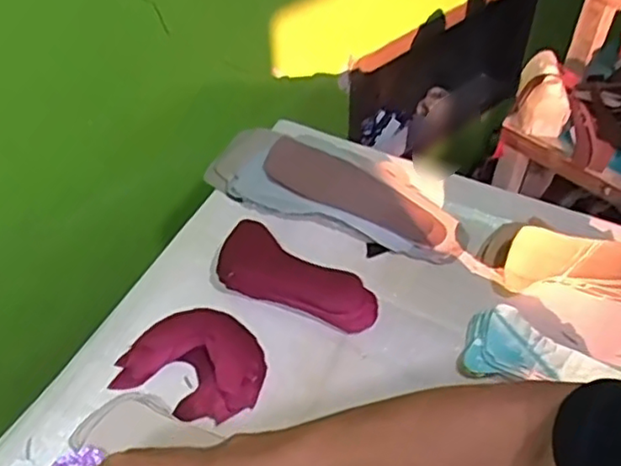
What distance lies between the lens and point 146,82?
1.065 m

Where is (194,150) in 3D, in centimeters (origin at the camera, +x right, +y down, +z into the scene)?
(-21.3, -15.2, 123.7)

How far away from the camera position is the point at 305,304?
2.509ft

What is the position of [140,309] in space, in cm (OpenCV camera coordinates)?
(-19.9, 9.0, 77.3)

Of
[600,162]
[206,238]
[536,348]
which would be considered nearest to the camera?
[536,348]

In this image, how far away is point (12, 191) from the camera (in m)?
0.935

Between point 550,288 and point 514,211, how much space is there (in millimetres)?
117

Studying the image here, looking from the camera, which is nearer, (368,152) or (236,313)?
(236,313)

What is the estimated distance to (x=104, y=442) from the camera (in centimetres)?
64.7

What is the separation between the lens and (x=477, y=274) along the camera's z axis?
0.823 meters

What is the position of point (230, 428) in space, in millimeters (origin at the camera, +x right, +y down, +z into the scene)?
(-83, 201, 675)

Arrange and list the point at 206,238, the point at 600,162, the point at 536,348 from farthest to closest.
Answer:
the point at 600,162
the point at 206,238
the point at 536,348

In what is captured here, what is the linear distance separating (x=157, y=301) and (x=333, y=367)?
0.221m

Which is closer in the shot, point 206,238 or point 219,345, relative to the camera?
point 219,345

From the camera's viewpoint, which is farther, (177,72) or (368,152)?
(177,72)

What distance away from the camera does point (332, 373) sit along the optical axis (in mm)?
728

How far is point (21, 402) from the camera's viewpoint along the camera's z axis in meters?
1.156

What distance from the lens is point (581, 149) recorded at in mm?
1120

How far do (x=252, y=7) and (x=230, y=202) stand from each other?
353 millimetres

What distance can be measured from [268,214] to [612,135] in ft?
2.006

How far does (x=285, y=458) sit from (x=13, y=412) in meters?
0.895

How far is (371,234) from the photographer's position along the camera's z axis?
844 millimetres

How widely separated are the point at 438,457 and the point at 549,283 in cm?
43.1
